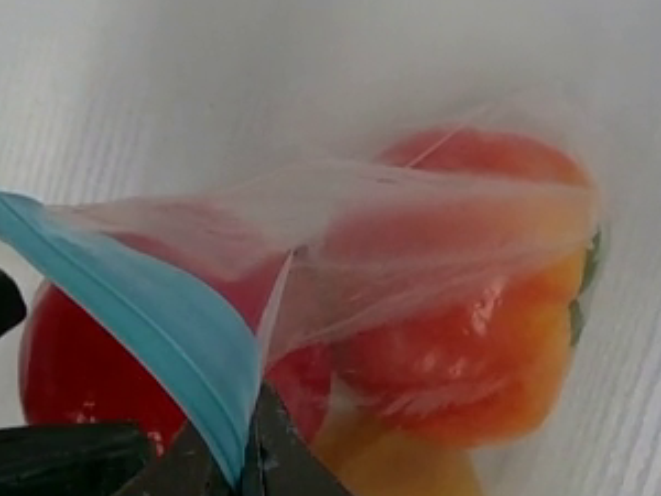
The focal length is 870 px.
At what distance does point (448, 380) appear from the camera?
0.802 ft

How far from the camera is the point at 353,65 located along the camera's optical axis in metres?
0.28

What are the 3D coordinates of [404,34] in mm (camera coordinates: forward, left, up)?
(282, -23, 68)

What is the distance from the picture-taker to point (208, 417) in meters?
0.12

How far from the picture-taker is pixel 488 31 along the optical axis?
27.7cm

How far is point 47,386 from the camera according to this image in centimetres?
18.5

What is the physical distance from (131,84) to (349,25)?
0.08 m

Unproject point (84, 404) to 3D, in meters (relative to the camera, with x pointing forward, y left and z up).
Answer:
(0.183, 0.053, -0.034)

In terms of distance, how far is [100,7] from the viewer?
299 mm

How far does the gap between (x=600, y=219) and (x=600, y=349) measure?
1.57 inches

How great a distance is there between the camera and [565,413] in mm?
273

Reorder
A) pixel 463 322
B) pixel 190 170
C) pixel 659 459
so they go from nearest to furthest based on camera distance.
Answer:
pixel 463 322 < pixel 659 459 < pixel 190 170

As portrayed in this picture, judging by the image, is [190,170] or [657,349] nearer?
[657,349]

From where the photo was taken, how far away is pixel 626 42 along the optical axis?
27.0cm

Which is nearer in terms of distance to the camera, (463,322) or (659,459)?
(463,322)

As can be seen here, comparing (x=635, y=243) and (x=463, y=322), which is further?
(x=635, y=243)

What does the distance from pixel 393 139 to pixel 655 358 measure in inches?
4.13

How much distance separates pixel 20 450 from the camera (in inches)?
4.93

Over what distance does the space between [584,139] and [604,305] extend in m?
0.05

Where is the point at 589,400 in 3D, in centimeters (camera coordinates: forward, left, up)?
(27.2, -8.0, -4.7)

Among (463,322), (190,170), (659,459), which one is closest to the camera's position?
(463,322)

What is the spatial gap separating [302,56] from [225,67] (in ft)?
0.09

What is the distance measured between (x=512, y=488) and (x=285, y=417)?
6.77 inches
